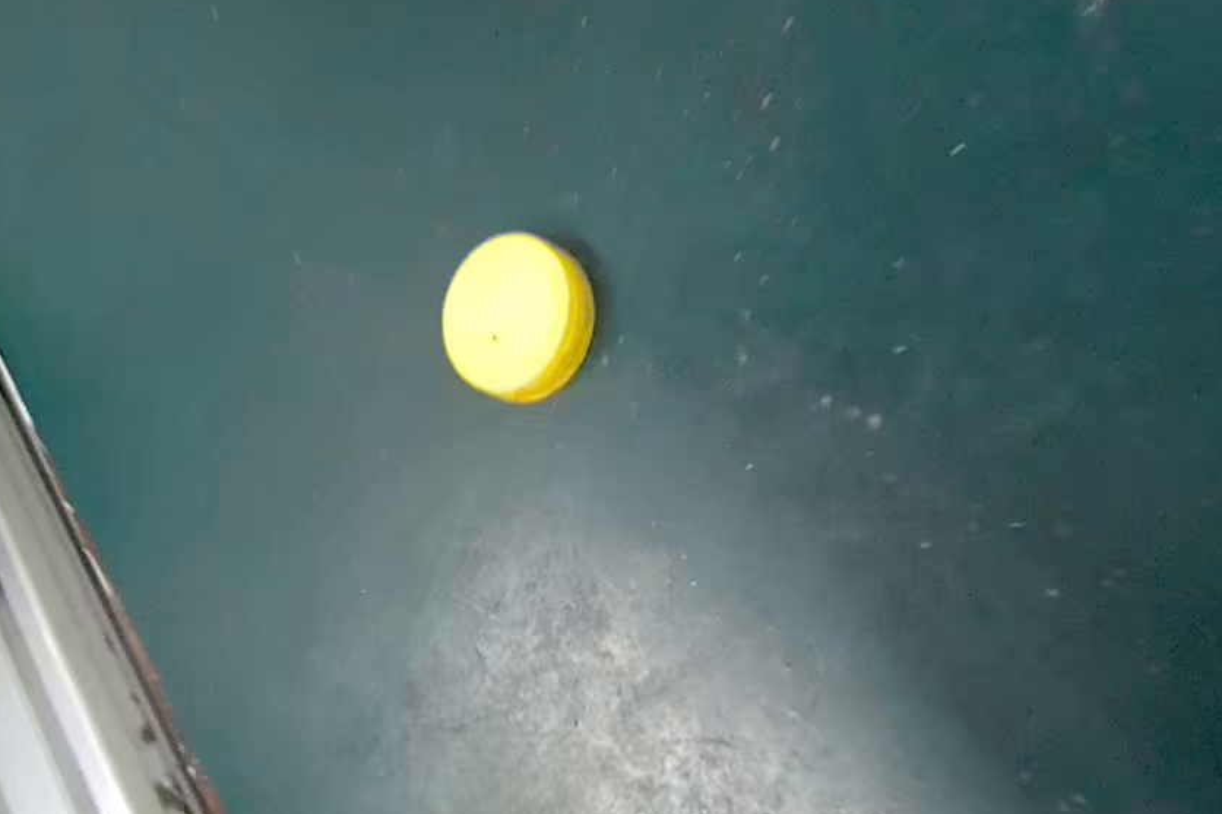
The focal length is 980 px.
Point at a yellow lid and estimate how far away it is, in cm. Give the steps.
Position in the image: (522, 300)
Edge pixels: (488, 393), (548, 243)
Span in pixels = √((548 - 488)² + (393 - 243)²) = 162 px
True span ≈ 3.4 cm
Distance from the camera = focal length · true span / span in pixels = 980 · 3.4 / 162 = 20.6 cm
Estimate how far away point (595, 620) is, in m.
0.21
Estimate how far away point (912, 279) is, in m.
0.19
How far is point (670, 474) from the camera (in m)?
0.21
